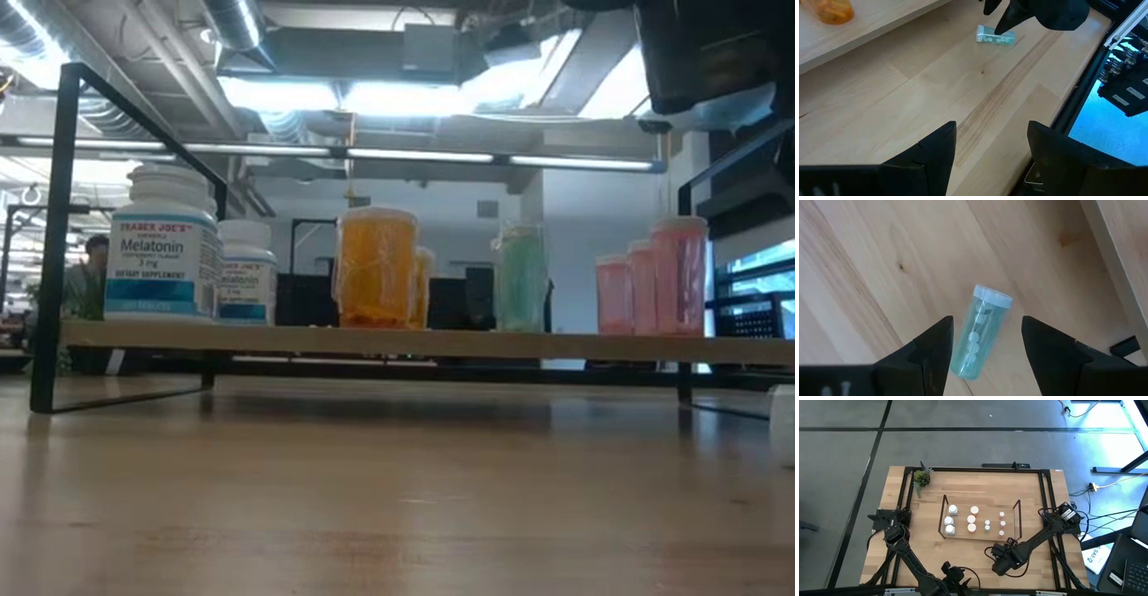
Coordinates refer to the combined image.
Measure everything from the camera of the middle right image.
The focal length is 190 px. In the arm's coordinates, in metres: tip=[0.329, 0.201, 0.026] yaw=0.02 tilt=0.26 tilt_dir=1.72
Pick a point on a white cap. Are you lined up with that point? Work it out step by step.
White cap: at (992, 296)
Spot straight below the gripper: (988, 315)
Offset right in the picture ~ 0.002 m
Offset up in the picture ~ 0.013 m
Picture right, in the arm's axes = (cos(yaw), sin(yaw)) = (cos(0.02), sin(0.02)) = (1.000, 0.020)
Picture up, in the arm's axes = (-sin(yaw), cos(yaw)) = (-0.020, 1.000)
Move = offset right * picture right + offset up * picture up = 0.002 * (1.000, 0.020) + 0.013 * (-0.020, 1.000) = (0.002, 0.013) m
Goal = tip + move = (0.329, 0.201) + (0.002, 0.013) = (0.331, 0.214) m
Length of the move = sqrt(0.002**2 + 0.013**2) = 0.013 m
Lined up (within 0.02 m)? 0.013 < 0.02, so yes
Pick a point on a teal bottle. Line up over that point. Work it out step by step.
Teal bottle: at (978, 333)
Spot straight below the gripper: (988, 315)
Offset right in the picture ~ -0.006 m
Offset up in the picture ~ -0.014 m
Picture right, in the arm's axes = (cos(yaw), sin(yaw)) = (cos(0.02), sin(0.02)) = (1.000, 0.020)
Picture up, in the arm's axes = (-sin(yaw), cos(yaw)) = (-0.020, 1.000)
Move = offset right * picture right + offset up * picture up = -0.006 * (1.000, 0.020) + (-0.014) * (-0.020, 1.000) = (-0.006, -0.014) m
Goal = tip + move = (0.329, 0.201) + (-0.006, -0.014) = (0.323, 0.187) m
Length of the move = sqrt((-0.006)**2 + (-0.014)**2) = 0.015 m
Lined up to begin with (within 0.02 m)? 0.015 < 0.02, so yes
